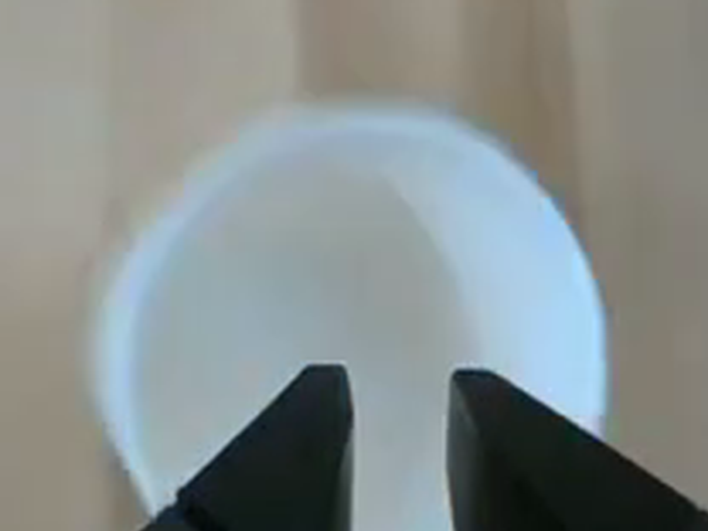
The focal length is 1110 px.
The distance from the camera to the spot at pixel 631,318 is 31.1 centimetres.
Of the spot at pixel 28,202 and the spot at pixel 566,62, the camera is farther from the spot at pixel 566,62.
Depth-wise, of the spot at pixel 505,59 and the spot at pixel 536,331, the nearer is the spot at pixel 536,331.
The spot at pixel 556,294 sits 20.3 centimetres from the camera.
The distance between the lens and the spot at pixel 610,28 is 30.7 centimetres.
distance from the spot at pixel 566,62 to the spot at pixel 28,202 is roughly 14.8 centimetres
